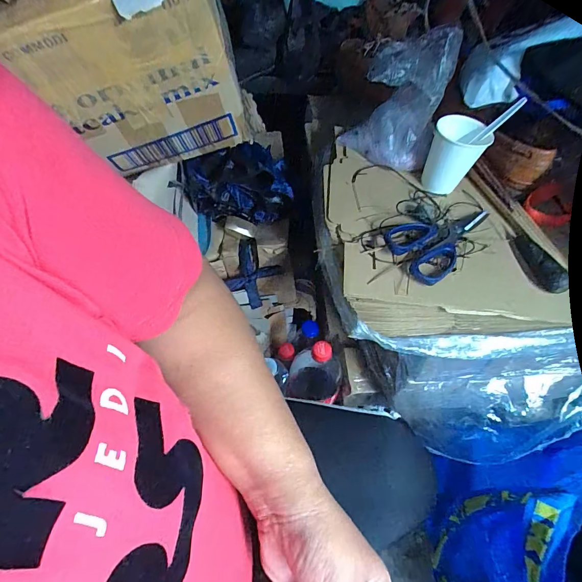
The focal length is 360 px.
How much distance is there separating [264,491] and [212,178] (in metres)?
0.458

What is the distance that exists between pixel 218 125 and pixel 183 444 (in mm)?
384

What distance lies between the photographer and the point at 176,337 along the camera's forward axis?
27.1 cm

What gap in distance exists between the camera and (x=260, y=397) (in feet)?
0.886

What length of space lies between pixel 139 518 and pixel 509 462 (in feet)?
1.721

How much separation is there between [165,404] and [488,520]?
447mm

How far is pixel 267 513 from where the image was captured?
0.829ft

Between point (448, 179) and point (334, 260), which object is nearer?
point (334, 260)

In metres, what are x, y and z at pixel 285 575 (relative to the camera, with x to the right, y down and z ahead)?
(-0.004, 0.197, 0.250)

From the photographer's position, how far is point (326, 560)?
224 millimetres

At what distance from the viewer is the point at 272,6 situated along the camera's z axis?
0.743 metres

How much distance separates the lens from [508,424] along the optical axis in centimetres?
47.2

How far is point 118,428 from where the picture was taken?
0.502 ft

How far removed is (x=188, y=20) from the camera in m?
0.334

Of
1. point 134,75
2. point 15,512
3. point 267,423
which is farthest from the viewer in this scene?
point 134,75

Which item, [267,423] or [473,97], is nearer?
[267,423]

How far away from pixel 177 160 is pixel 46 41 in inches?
7.30

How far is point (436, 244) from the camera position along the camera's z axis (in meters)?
0.460

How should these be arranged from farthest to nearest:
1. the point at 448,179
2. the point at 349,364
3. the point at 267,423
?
the point at 349,364
the point at 448,179
the point at 267,423

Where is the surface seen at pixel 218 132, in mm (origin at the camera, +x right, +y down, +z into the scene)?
(-92, -201, 458)

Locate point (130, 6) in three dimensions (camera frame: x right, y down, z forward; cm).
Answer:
(-13.3, -23.6, 29.9)

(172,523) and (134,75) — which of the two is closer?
(172,523)

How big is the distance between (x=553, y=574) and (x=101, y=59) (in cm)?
63.2
